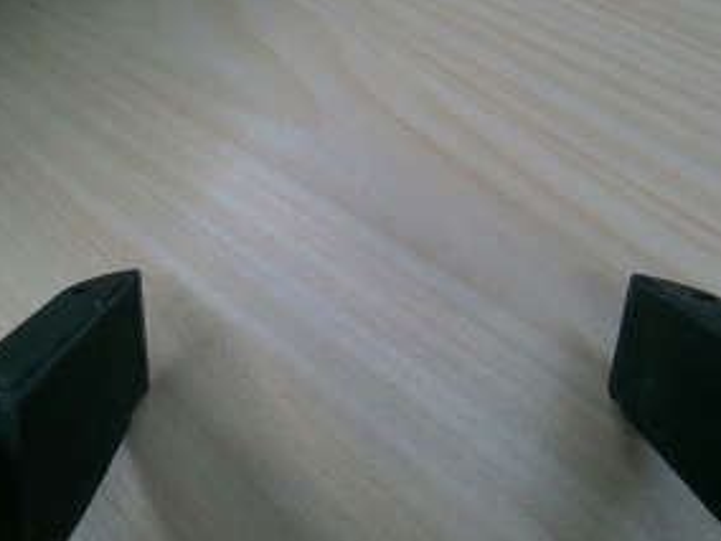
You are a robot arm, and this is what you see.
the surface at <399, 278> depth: 112mm
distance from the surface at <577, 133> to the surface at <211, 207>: 86mm
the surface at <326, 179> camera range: 122mm
